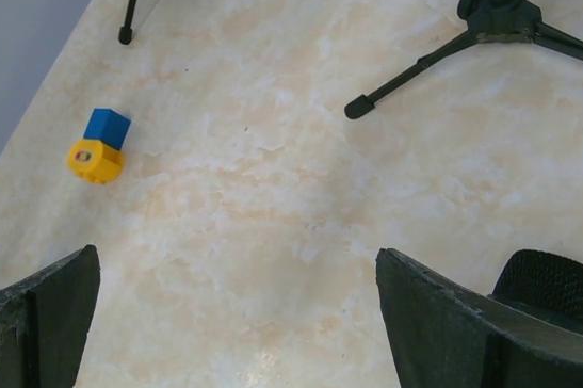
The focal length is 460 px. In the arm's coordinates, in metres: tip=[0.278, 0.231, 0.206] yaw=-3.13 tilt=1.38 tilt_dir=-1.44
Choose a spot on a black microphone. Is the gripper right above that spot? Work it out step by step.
Black microphone: pixel (546, 287)
Where the gripper would land: (403, 343)
Gap right in the picture ~ 0.086 m
Gap up in the picture ~ 0.013 m
Picture right, in the arm's axes = (cos(yaw), sin(yaw)) = (cos(-3.13), sin(-3.13)) = (-1.000, -0.012)
Picture up, in the arm's axes = (-sin(yaw), cos(yaw)) = (0.012, -1.000)
Move = gap right * picture right + gap up * picture up = 0.086 * (-1.000, -0.012) + 0.013 * (0.012, -1.000) = (-0.086, -0.014) m
Target = tip + move = (0.278, 0.231) + (-0.086, -0.014) = (0.192, 0.217) m
Length of the move = sqrt((-0.086)**2 + (-0.014)**2) = 0.087 m
Lined up (within 0.02 m)? 0.087 >= 0.02, so no
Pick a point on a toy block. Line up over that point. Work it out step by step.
Toy block: pixel (109, 125)
Where the gripper would land: (403, 343)
Gap right in the picture ~ -0.275 m
Gap up in the picture ~ 0.253 m
Picture right, in the arm's axes = (cos(yaw), sin(yaw)) = (cos(-3.13), sin(-3.13)) = (-1.000, -0.012)
Picture up, in the arm's axes = (-sin(yaw), cos(yaw)) = (0.012, -1.000)
Move = gap right * picture right + gap up * picture up = -0.275 * (-1.000, -0.012) + 0.253 * (0.012, -1.000) = (0.278, -0.250) m
Target = tip + move = (0.278, 0.231) + (0.278, -0.250) = (0.556, -0.019) m
Length of the move = sqrt(0.278**2 + (-0.250)**2) = 0.374 m
Lined up to begin with (within 0.02 m)? 0.374 >= 0.02, so no
